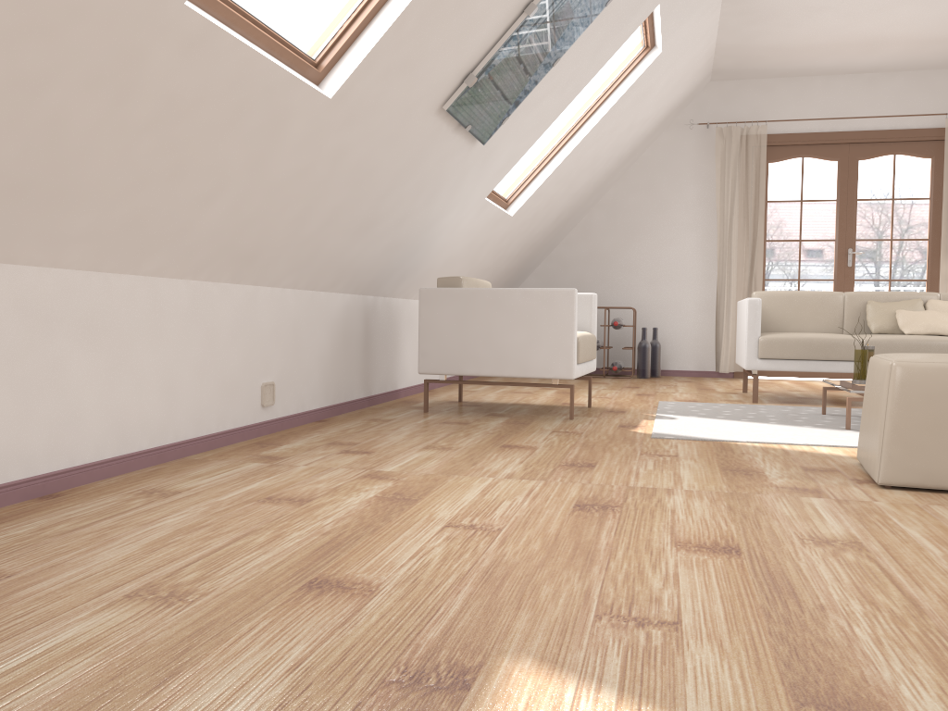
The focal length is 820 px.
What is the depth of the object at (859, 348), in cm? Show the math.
Edges: (854, 328), (864, 383)
Physical size ~ 27.6 cm
Apparent size = sqrt((864 - 854)**2 + (383 - 328)**2) = 56 px
Distance from the camera = focal length * physical size / apparent size = 820 * 27.6 / 56 = 404.1 cm
